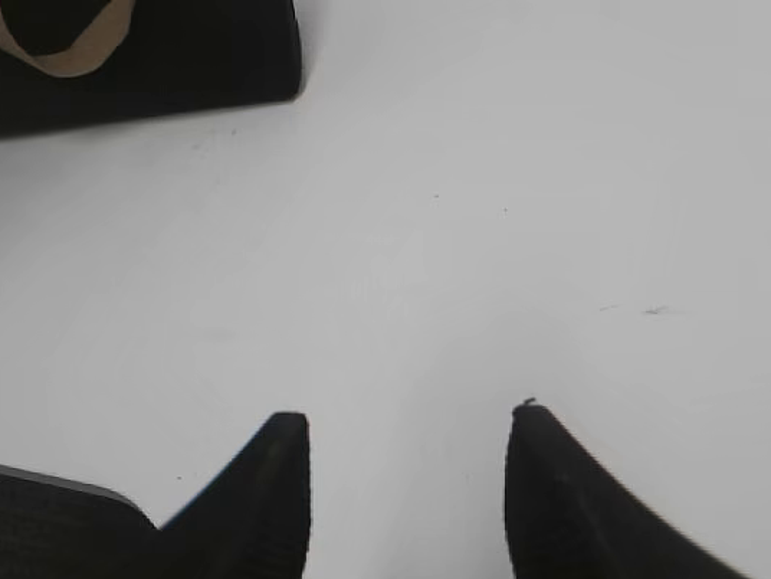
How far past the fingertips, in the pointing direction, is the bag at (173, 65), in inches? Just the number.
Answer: 14.5
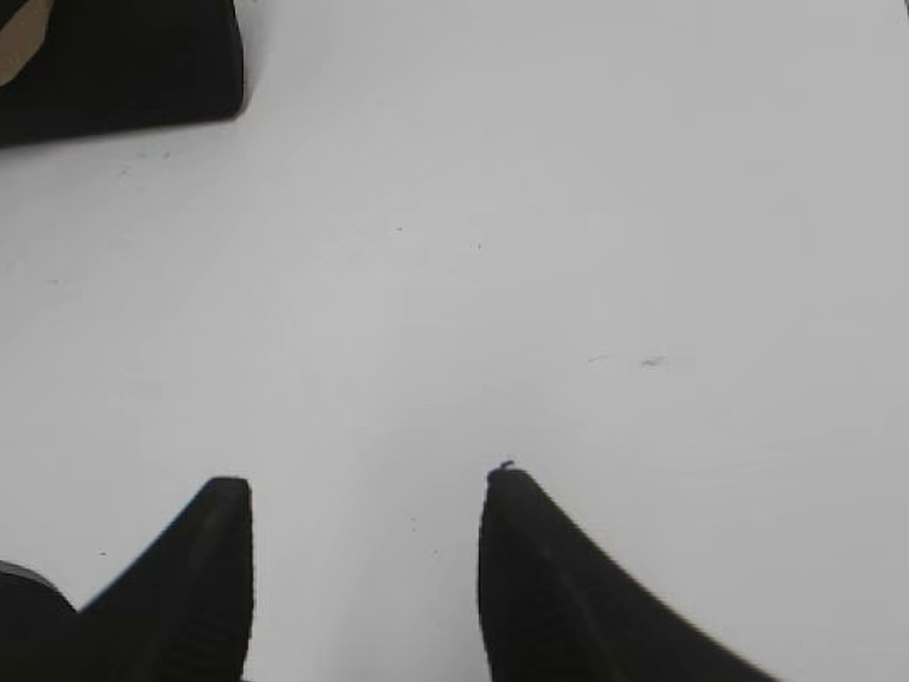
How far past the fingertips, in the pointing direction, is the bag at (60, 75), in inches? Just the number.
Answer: 14.3
